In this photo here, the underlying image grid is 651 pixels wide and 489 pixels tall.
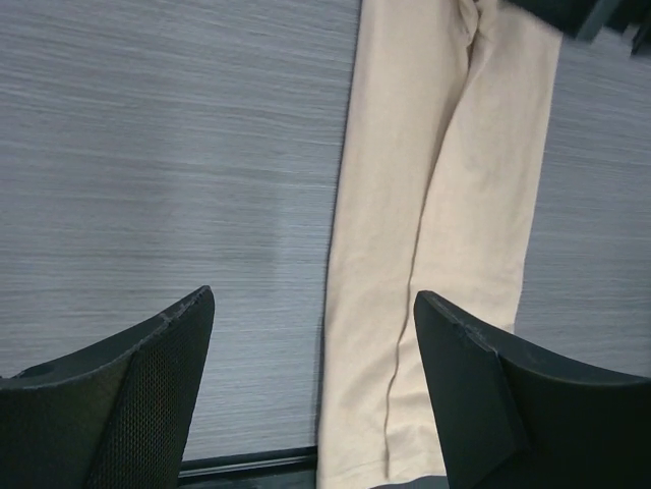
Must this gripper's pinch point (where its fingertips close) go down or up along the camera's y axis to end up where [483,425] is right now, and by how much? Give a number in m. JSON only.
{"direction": "down", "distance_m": 0.022}

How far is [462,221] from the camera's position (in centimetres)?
37.0

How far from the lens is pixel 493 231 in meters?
0.38

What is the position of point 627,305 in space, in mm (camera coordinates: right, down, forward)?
(345, 67, 453)

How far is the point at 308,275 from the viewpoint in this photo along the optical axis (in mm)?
331

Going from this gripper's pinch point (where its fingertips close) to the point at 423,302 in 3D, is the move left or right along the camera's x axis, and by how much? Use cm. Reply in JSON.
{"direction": "right", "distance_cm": 3.7}

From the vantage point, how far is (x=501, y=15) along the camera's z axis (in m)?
0.37

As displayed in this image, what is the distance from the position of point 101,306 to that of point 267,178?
0.15 m

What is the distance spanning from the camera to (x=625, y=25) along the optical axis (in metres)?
0.29

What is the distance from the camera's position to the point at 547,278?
41.3 cm

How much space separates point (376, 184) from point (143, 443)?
283 mm

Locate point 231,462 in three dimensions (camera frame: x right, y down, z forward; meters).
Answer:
(-0.078, 0.175, 0.323)

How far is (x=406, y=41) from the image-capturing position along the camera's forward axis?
13.46 inches

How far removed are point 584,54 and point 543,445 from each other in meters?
0.47

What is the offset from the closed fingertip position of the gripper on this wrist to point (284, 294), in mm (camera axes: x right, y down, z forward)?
(-31, 21, 177)

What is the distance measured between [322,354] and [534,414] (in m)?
0.28

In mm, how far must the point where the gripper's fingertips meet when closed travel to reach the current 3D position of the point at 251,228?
176

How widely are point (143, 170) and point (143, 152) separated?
0.01m

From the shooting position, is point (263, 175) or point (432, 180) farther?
point (432, 180)

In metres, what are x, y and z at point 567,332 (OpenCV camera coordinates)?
(0.260, 0.093, 0.428)

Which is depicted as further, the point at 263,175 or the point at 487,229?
the point at 487,229

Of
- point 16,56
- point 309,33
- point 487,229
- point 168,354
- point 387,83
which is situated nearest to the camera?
point 168,354

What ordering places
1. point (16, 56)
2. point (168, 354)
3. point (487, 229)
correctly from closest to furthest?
point (168, 354) → point (16, 56) → point (487, 229)

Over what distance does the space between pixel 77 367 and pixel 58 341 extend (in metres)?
0.25

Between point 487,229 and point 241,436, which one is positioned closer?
point 241,436

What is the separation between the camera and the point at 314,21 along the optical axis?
31.8 cm

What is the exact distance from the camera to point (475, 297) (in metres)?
0.38
